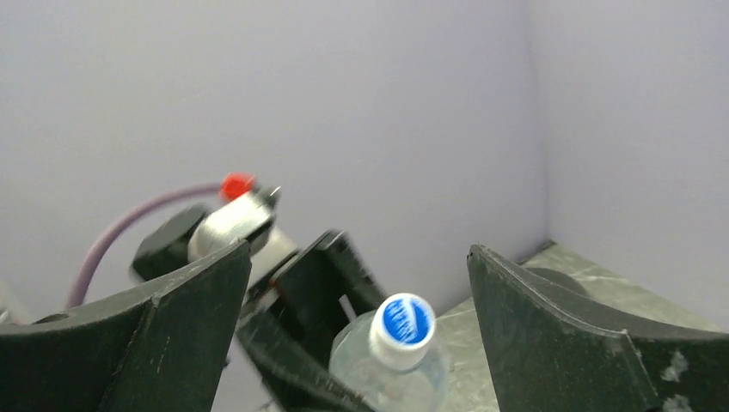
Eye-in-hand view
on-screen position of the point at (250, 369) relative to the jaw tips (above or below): Below.
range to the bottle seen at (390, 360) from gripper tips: 76mm.
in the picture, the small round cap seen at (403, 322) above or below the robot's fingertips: Below.
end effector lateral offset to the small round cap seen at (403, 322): 22mm right.
